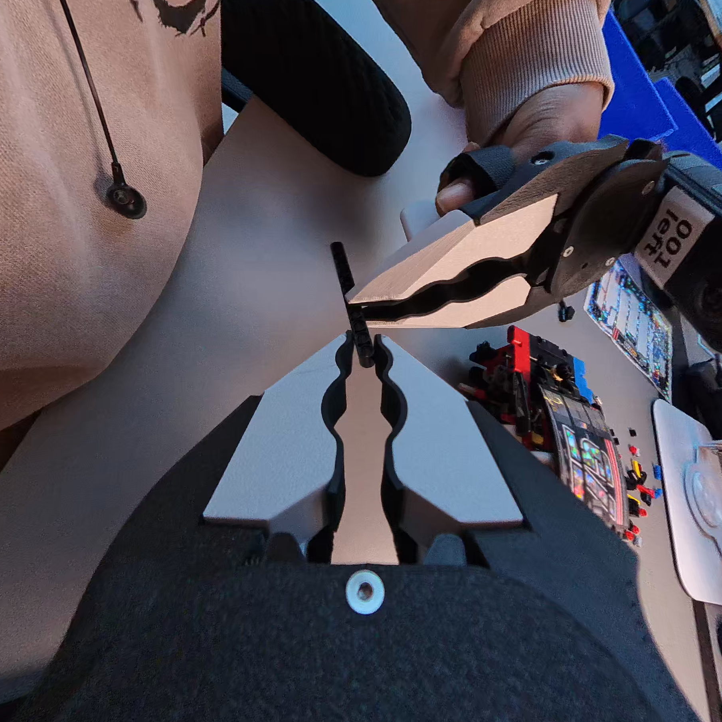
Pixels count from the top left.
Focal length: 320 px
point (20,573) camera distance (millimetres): 130
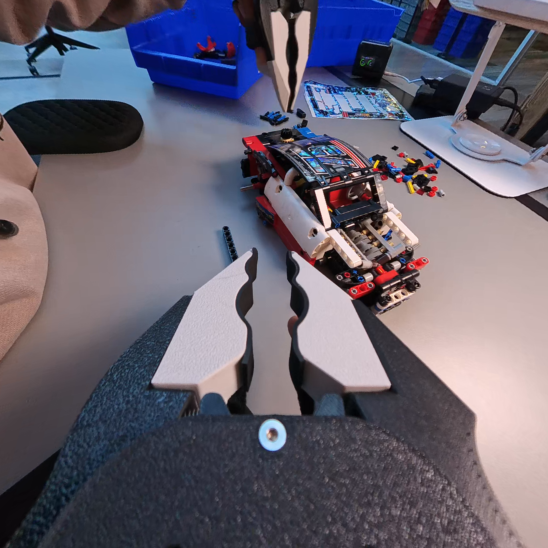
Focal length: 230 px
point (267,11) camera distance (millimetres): 260
